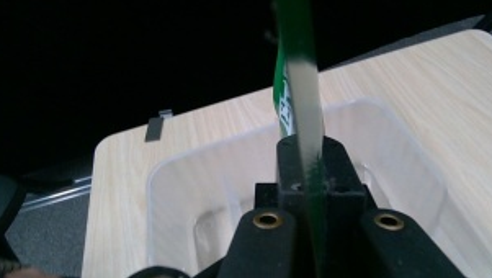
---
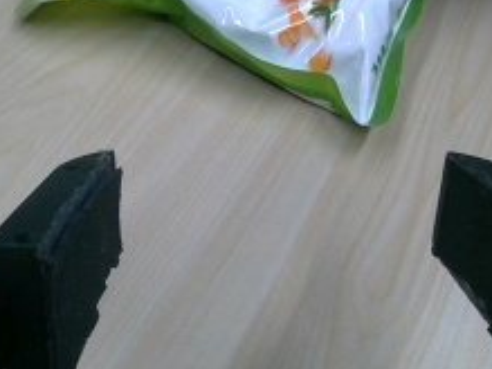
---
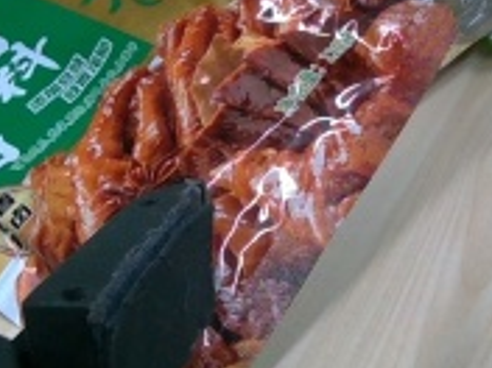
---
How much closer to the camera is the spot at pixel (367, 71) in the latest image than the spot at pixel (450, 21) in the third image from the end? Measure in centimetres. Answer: 101.8
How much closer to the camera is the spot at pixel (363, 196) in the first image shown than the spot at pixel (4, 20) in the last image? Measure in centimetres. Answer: 19.7
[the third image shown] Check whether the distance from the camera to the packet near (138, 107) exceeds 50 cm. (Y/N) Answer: N
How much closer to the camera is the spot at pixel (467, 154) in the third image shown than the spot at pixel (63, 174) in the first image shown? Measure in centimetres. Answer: 112.4
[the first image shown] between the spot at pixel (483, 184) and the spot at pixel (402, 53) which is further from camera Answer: spot at pixel (402, 53)
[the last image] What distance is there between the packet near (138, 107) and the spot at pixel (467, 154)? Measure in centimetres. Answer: 12.4
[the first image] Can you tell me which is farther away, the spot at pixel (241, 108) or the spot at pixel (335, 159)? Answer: spot at pixel (241, 108)
